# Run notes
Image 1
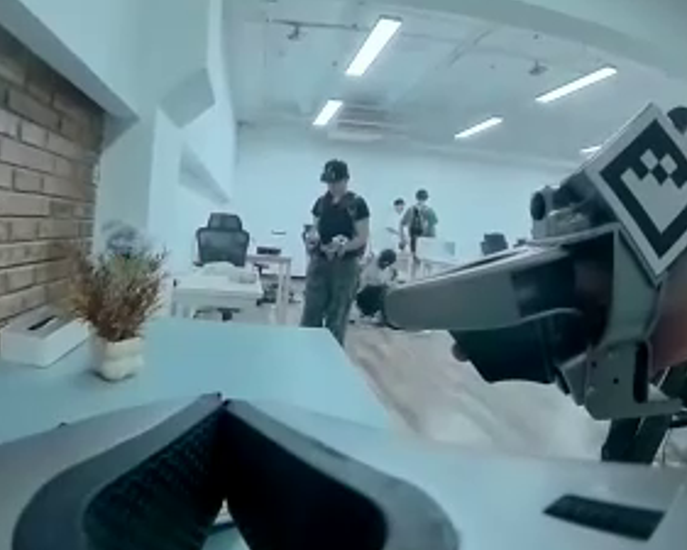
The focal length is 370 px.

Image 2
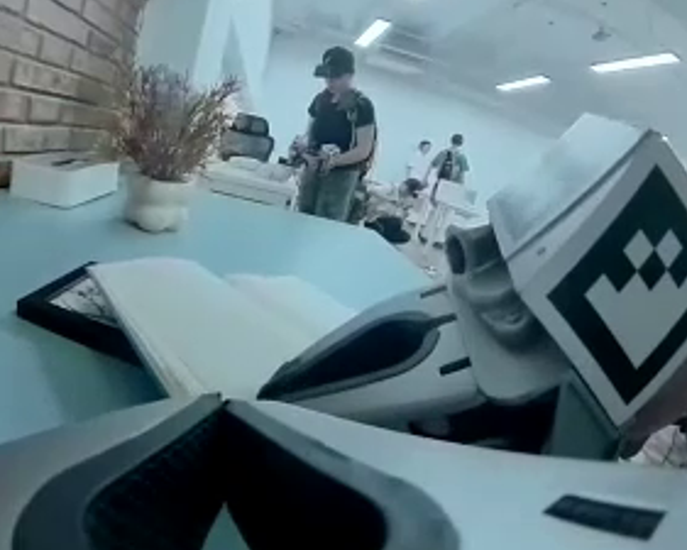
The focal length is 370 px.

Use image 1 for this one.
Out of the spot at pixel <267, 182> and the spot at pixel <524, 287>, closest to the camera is the spot at pixel <524, 287>.
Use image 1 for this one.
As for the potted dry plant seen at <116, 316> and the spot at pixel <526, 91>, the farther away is the spot at pixel <526, 91>.
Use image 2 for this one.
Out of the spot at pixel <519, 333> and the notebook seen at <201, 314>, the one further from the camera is the notebook seen at <201, 314>.
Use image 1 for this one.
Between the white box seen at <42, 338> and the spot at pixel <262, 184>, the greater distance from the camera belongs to the spot at pixel <262, 184>.
